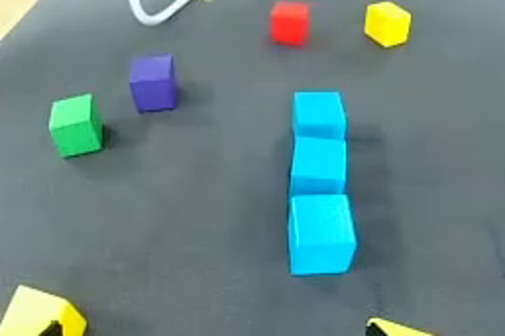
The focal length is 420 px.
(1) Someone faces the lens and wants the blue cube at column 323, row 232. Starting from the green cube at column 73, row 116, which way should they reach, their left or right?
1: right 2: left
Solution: 2
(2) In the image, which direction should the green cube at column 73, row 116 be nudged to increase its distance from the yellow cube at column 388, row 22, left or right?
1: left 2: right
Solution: 1
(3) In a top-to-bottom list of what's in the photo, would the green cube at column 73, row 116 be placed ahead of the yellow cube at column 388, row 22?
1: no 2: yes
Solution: 1
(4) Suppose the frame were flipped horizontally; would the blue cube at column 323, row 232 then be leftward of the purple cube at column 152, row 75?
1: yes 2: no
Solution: 1
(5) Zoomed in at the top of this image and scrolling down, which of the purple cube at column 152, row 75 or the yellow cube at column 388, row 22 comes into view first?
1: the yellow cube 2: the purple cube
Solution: 1
